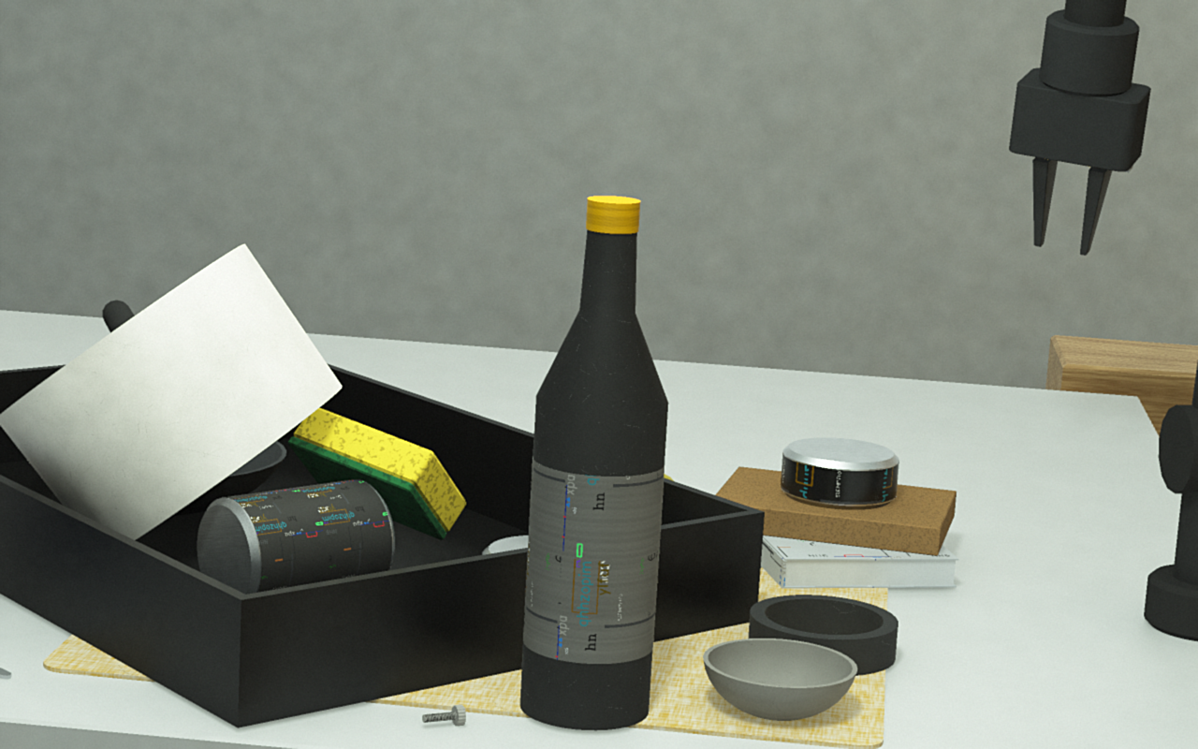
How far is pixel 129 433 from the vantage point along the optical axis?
1545mm

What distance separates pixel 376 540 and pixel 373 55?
344.9cm

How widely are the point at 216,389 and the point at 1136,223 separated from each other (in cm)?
368.5

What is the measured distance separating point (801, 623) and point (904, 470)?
0.50 meters

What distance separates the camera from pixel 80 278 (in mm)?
5065

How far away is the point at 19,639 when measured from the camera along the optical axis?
4.987 feet

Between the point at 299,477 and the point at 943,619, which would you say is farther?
the point at 299,477

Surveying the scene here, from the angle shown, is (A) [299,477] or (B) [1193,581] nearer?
(B) [1193,581]

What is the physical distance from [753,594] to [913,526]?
0.17 m

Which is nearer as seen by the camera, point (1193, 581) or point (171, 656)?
point (171, 656)

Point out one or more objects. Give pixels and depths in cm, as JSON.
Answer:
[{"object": "bolt", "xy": [452, 715], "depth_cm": 141.0}, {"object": "can", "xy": [296, 536], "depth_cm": 156.5}]

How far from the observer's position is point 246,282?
5.238 feet

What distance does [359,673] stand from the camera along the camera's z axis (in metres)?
1.43

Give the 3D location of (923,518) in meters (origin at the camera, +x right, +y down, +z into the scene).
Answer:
(0.232, 0.103, 1.760)

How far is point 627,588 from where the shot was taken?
1.40 metres

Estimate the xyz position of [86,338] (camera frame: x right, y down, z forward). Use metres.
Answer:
(-0.508, -0.036, 2.441)

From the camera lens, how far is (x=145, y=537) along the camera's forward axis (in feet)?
5.70

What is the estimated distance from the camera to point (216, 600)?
1.39 metres
